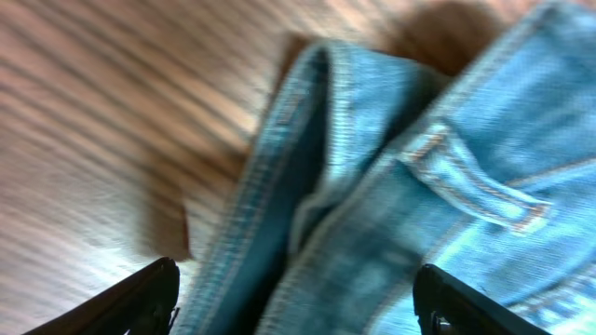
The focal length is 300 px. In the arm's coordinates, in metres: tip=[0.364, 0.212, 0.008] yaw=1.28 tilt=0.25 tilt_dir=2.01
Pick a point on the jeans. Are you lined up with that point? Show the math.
Jeans: at (419, 167)
Spot straight below the gripper: (290, 257)
Offset right in the image ≈ 0.041 m
Offset up in the image ≈ 0.032 m
Image right, in the arm's axes = (cos(yaw), sin(yaw)) = (cos(1.28), sin(1.28)) = (0.287, 0.958)
Image up, in the arm's axes = (-sin(yaw), cos(yaw)) = (-0.958, 0.287)
Move = offset right * image right + offset up * image up = 0.041 * (0.287, 0.958) + 0.032 * (-0.958, 0.287) = (-0.019, 0.048) m
New position = tip + move = (0.364, 0.212) + (-0.019, 0.048) = (0.345, 0.260) m
Length of the move = sqrt((-0.019)^2 + 0.048^2) = 0.052 m
Lined up (within 0.02 m)? 0.052 >= 0.02, so no
